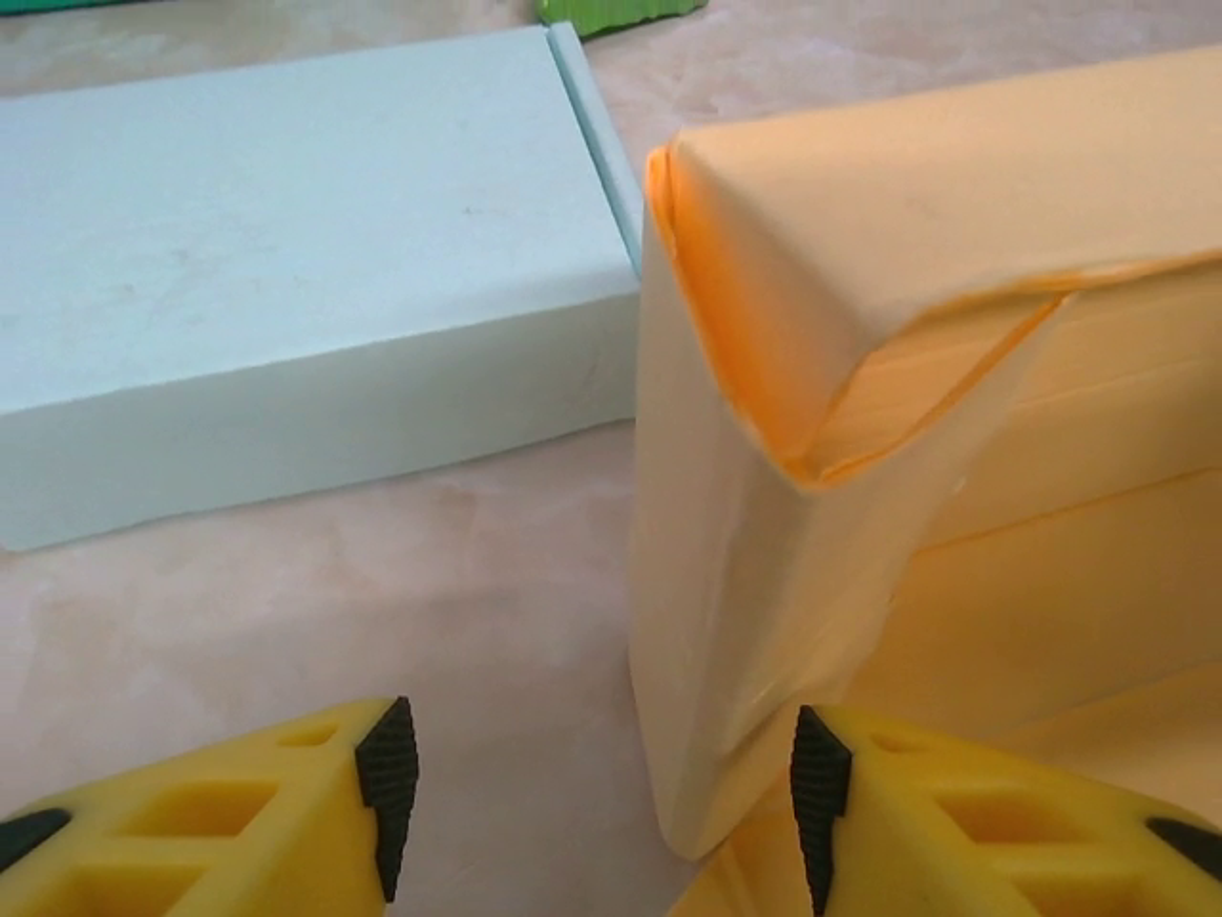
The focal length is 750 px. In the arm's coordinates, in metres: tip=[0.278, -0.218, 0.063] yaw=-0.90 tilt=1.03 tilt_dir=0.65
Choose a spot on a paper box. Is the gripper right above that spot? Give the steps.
Paper box: pixel (346, 268)
Where the gripper would land: (592, 805)
Offset right in the image ≈ -0.052 m
Offset up in the image ≈ 0.092 m
Image right, in the arm's axes = (cos(yaw), sin(yaw)) = (cos(-0.90), sin(-0.90)) = (0.622, -0.783)
Image up, in the arm's axes = (-sin(yaw), cos(yaw)) = (0.783, 0.622)
Move = offset right * image right + offset up * image up = -0.052 * (0.622, -0.783) + 0.092 * (0.783, 0.622) = (0.040, 0.098) m
New position = tip + move = (0.278, -0.218) + (0.040, 0.098) = (0.318, -0.120) m
Distance to move = sqrt(0.040^2 + 0.098^2) = 0.106 m
Lined up (within 0.02 m)? 0.106 >= 0.02, so no
